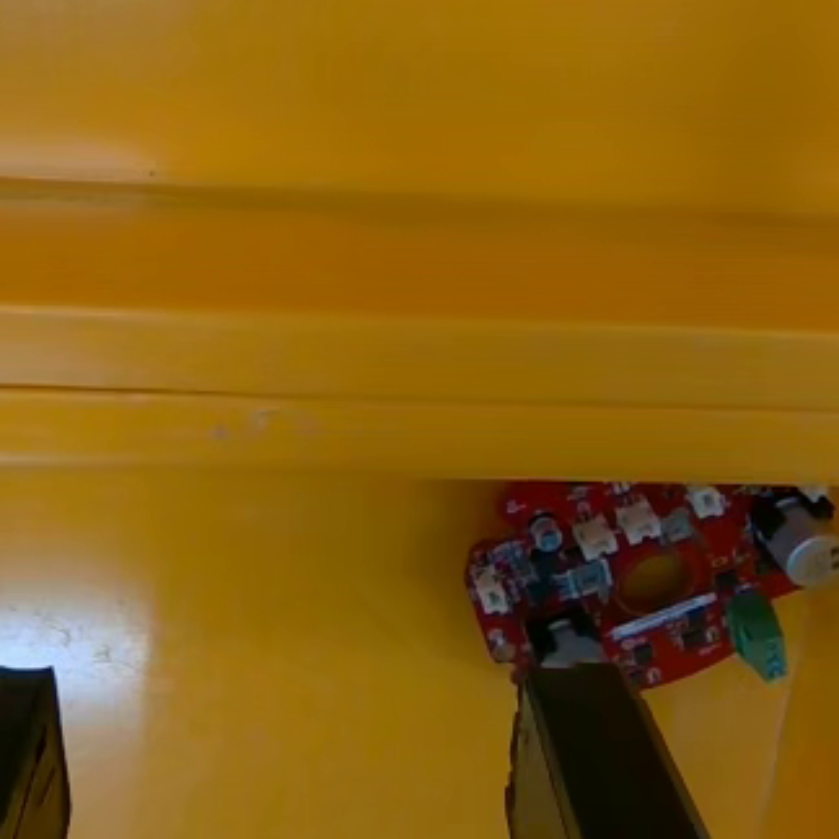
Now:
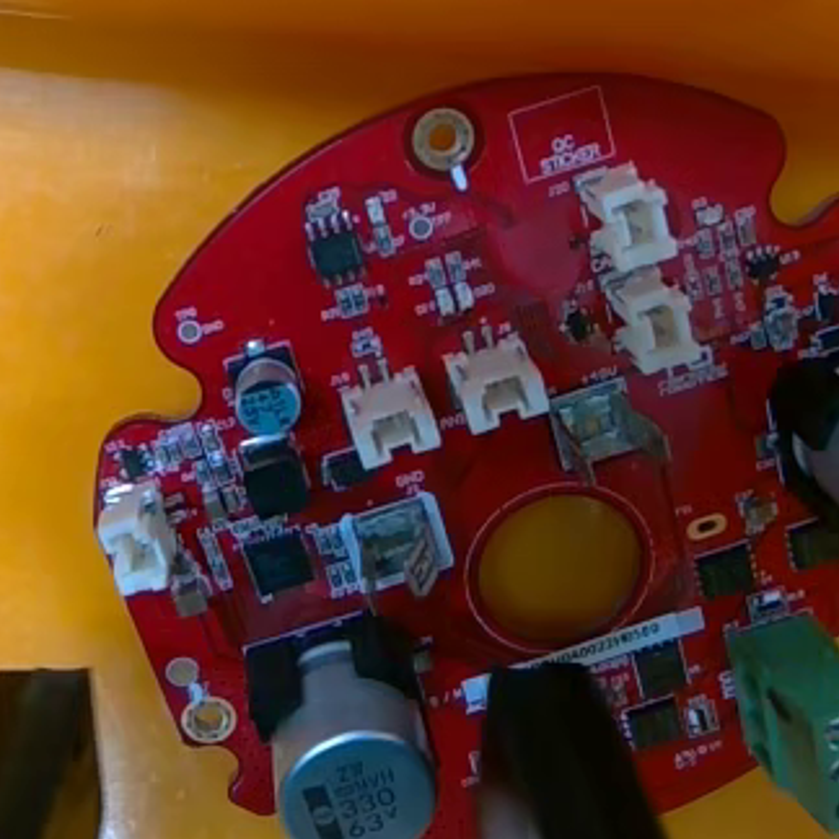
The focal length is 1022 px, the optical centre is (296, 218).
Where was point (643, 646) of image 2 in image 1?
[690, 609]
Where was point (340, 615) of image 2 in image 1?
[563, 607]
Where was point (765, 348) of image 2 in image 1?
[747, 493]
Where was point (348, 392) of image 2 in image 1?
[575, 526]
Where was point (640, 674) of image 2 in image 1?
[688, 619]
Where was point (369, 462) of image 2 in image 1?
[588, 558]
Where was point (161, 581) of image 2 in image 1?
[503, 607]
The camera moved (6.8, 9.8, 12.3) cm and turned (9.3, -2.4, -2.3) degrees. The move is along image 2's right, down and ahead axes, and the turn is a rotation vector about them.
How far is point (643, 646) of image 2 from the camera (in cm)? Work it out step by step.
Same point in image 1: (690, 609)
Lens distortion: small
Corrected for the turn = (690, 609) rotated by (-9.3, 2.4, 2.3) degrees = (754, 842)
Disparity in y = 842 - 646 = 196 px
Pixels from centre = 842 - 218 = 624 px
Depth = (focal length × move down - pixels from centre × move ahead) / disparity = (1022 × 9.8 - 624 × 12.3) / 196 = (10015.6 - 7675.2) / 196 = 2340.4 / 196 = 11.9 cm
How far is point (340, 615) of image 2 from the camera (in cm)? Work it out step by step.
Same point in image 1: (563, 607)
Lens distortion: small
Corrected for the turn = (563, 607) rotated by (-9.3, 2.4, 2.3) degrees = (612, 830)
Disparity in x = 612 - 340 = 272 px
Pixels from centre = 612 - 296 = 316 px
Depth = (focal length × move right - pixels from centre × move ahead) / disparity = (1022 × 6.8 - 316 × 12.3) / 272 = (6949.6 - 3886.8) / 272 = 3062.8 / 272 = 11.3 cm
